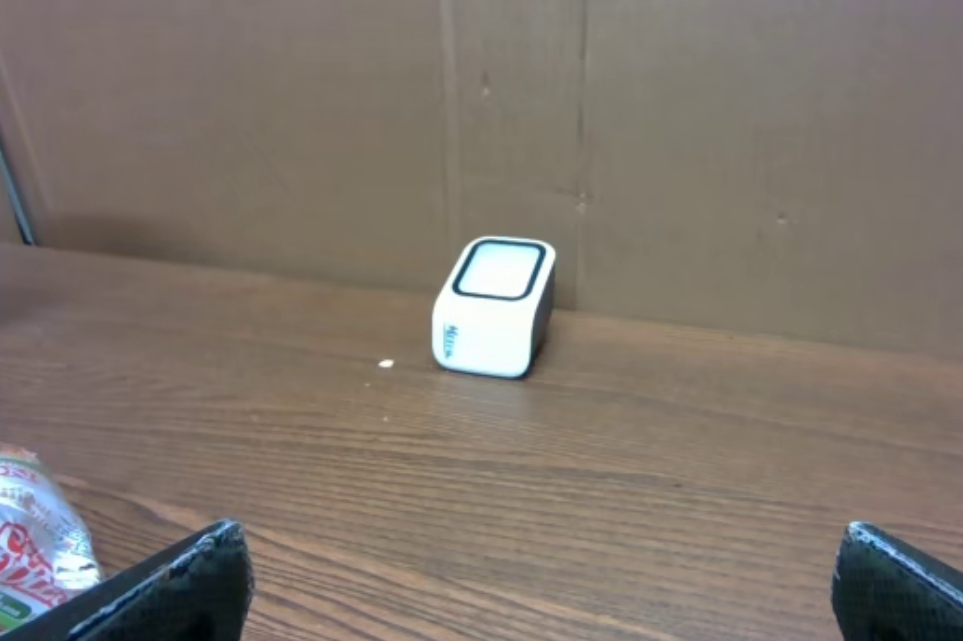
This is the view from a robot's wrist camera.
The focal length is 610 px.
Query: In comparison with the noodle cup @ (2, 541), is the white scanner @ (498, 306) positioned left or right in the photo?
Result: right
Query: What depth direction, closer to the camera or farther from it, takes the white scanner @ (498, 306) to the noodle cup @ (2, 541)?
Result: closer
